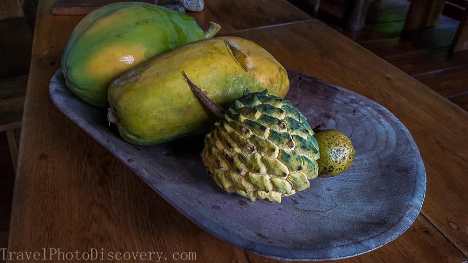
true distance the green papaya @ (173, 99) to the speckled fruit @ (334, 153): 212 mm
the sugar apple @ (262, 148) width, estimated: 132 mm
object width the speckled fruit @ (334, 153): 58 mm
